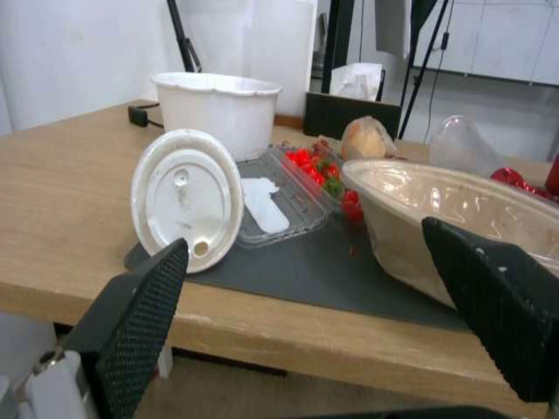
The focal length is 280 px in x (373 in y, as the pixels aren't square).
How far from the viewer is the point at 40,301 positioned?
0.685ft

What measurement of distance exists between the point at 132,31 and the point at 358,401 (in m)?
1.130

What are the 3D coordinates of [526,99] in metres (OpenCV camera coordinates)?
(2.197, -0.786, 2.521)

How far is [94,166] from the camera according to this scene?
40.1 cm

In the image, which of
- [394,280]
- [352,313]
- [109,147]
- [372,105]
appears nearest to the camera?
[352,313]

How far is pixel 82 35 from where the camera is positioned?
29.42 inches

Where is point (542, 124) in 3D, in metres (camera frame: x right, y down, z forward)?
(2.389, -0.630, 2.574)

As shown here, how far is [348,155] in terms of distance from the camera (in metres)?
0.500

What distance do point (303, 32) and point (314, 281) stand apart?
1.900ft

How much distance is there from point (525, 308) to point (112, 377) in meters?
0.103

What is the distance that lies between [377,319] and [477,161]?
34.6 centimetres

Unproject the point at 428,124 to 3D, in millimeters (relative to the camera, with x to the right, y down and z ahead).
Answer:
(1396, -648, 2669)

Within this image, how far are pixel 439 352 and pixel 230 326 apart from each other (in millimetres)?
149

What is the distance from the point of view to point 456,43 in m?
2.139

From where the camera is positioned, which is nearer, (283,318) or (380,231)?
(283,318)

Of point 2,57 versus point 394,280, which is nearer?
point 394,280

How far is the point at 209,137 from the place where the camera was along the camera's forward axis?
22.3cm

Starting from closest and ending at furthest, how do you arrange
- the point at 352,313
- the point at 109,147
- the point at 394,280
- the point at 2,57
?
1. the point at 352,313
2. the point at 394,280
3. the point at 109,147
4. the point at 2,57

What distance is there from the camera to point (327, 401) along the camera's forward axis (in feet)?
3.278

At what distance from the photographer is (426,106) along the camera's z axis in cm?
262.2

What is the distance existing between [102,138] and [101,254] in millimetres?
329

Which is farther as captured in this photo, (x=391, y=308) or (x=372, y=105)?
(x=372, y=105)

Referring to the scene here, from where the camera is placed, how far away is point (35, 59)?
772 mm
